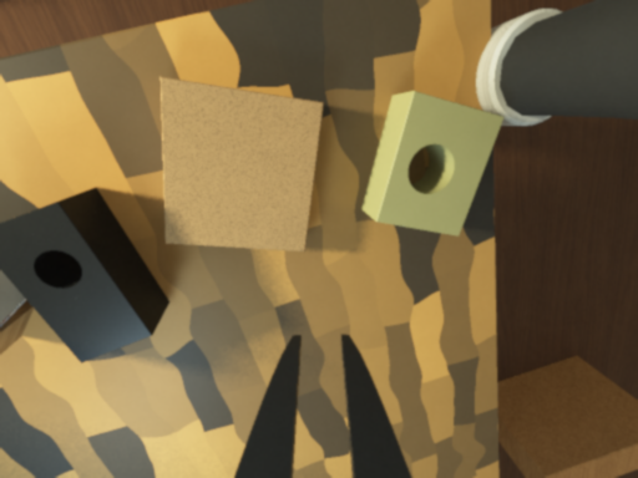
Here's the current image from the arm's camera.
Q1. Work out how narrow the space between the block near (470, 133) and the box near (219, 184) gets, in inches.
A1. 2

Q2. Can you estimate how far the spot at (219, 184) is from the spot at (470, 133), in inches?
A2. 8

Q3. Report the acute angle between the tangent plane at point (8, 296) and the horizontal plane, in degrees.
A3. 64

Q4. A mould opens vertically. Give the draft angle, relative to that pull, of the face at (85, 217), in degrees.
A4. 0

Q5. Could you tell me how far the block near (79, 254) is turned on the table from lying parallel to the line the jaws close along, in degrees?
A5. 71

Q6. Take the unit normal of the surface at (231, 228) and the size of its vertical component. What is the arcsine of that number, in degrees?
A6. 90

